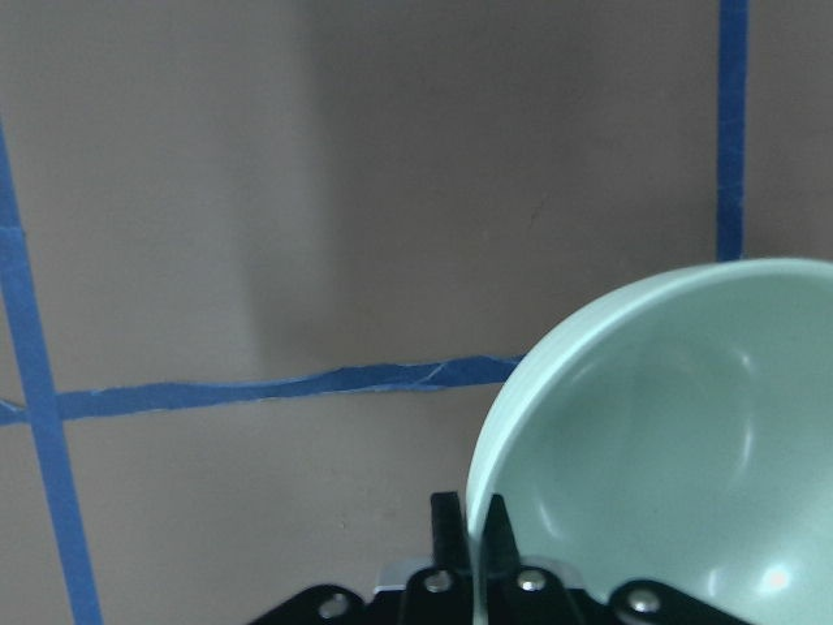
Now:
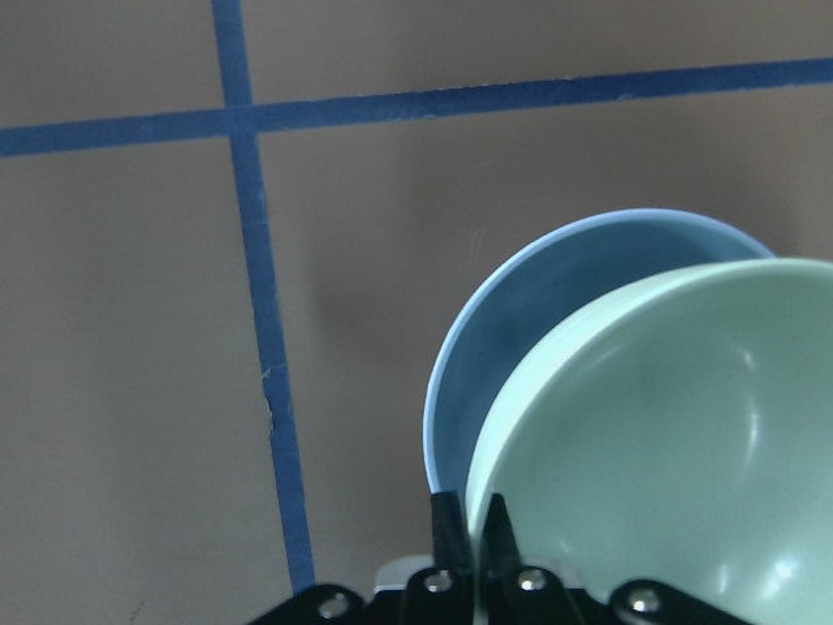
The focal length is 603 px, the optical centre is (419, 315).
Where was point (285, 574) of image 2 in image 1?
[713, 171]
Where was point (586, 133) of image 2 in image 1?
out of view
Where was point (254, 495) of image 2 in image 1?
[692, 62]
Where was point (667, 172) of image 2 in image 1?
out of view
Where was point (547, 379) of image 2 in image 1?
moved
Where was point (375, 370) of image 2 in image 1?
out of view
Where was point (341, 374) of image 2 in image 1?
out of view
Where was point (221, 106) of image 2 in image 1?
out of view
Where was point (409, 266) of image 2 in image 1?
out of view
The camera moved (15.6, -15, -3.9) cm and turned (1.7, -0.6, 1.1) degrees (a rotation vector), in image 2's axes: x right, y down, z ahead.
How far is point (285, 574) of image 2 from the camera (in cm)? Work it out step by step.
Same point in image 1: (713, 171)
Lens distortion: small
With the camera's turn undone = (713, 171) rotated by (-1.7, 0.6, -1.1) degrees = (716, 183)
Shift in x = 716 - 285 = 431 px
Pixels from centre = 716 - 419 = 297 px
Depth = (focal length * move right - pixels from centre * move ahead) / shift = (603 * 15.6 - 297 * (-3.9)) / 431 = (9406.8 - (-1158.3)) / 431 = 10565.1 / 431 = 24.5 cm
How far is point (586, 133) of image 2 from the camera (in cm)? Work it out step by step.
Same point in image 1: out of view, so can't triangulate
Depth ≈ 22.8 cm
